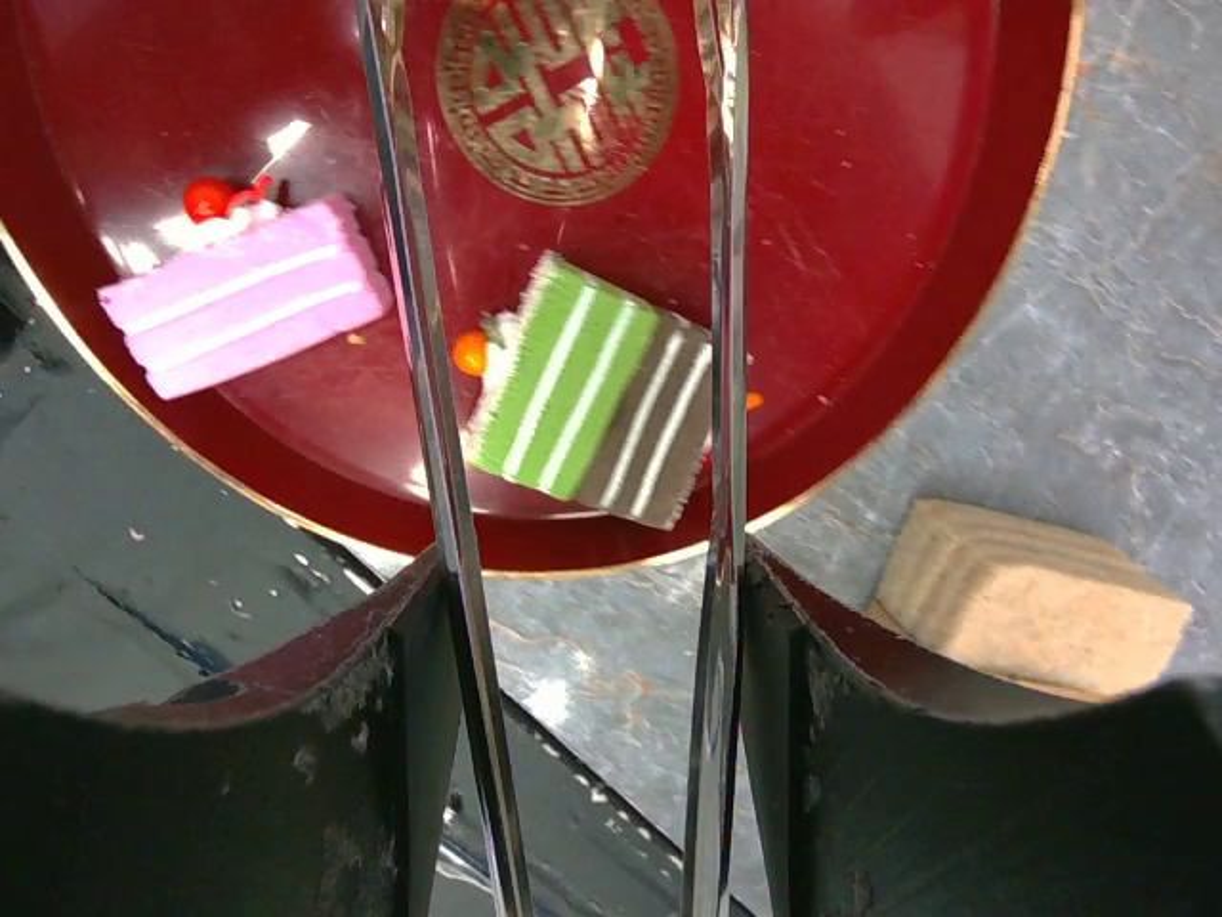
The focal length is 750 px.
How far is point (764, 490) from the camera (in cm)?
25.9
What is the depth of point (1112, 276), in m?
0.278
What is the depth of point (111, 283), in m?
0.209
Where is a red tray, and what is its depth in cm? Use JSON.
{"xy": [905, 115], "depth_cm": 24.0}
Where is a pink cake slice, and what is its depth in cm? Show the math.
Location: (239, 304)
Endpoints: (128, 349), (368, 250)
Size in the image = √((368 - 128)² + (349 - 250)²) = 260 px
True size ≈ 6.8 cm
Depth = focal length × true size / size in the image = 750 × 6.8 / 260 = 19.6 cm
